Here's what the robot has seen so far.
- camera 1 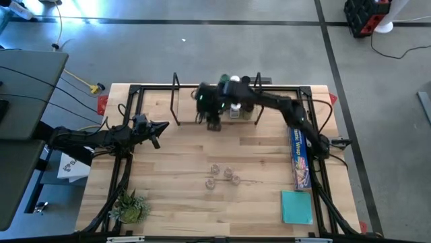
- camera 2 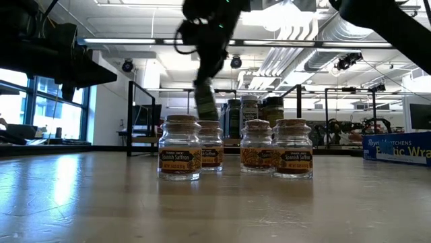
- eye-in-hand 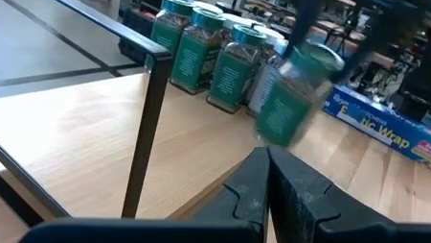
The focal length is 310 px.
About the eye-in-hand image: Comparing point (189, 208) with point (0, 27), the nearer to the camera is point (189, 208).
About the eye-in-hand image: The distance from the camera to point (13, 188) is 279 millimeters.
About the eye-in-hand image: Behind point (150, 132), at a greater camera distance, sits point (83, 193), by 100 millimeters.
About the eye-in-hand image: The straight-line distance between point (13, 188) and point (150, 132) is 206 millimeters.
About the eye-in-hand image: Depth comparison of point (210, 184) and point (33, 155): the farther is point (210, 184).
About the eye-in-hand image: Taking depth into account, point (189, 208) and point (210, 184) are 33 millimeters apart.
